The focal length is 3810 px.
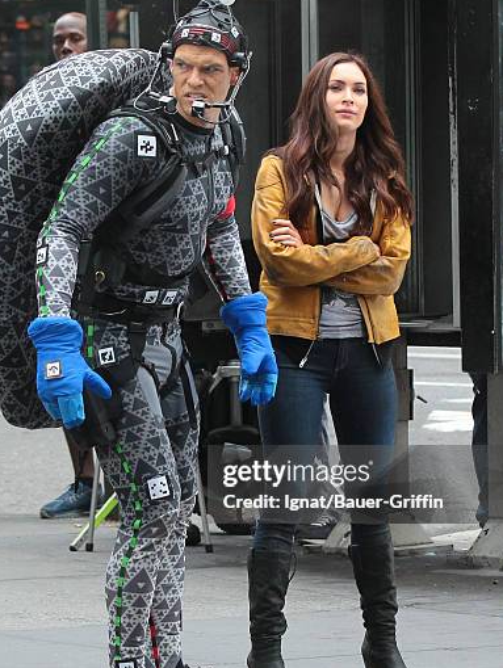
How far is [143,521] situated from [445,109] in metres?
6.50

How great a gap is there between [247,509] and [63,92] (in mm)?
6593

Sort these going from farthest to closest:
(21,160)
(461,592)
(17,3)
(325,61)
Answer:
(17,3)
(461,592)
(325,61)
(21,160)

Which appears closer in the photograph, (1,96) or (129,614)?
(129,614)

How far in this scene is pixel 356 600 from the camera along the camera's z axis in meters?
14.8

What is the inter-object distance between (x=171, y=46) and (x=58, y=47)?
10.4 m

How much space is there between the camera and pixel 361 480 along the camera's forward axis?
39.5 ft

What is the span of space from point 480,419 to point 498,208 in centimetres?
274

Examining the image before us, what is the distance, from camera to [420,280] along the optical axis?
16756mm

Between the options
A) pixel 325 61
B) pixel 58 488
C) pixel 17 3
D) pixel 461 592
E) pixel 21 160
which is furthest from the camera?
pixel 17 3

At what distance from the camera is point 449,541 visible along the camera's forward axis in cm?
1756

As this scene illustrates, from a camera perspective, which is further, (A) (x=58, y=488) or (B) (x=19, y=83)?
(B) (x=19, y=83)

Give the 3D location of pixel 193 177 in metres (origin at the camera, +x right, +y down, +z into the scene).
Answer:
(-0.16, -0.44, 10.76)

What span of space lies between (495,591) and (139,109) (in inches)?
199

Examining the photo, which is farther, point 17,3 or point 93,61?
point 17,3

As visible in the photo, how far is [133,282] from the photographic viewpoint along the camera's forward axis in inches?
420

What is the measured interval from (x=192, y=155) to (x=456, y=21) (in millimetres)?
4552

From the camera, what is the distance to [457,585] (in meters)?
15.4

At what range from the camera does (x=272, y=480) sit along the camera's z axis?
1206cm

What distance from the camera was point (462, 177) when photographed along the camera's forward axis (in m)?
15.1

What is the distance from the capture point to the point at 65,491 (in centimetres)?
2070

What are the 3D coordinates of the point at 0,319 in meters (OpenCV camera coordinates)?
(-0.69, -0.04, 10.48)

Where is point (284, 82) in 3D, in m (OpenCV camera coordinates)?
(0.15, -1.17, 17.74)
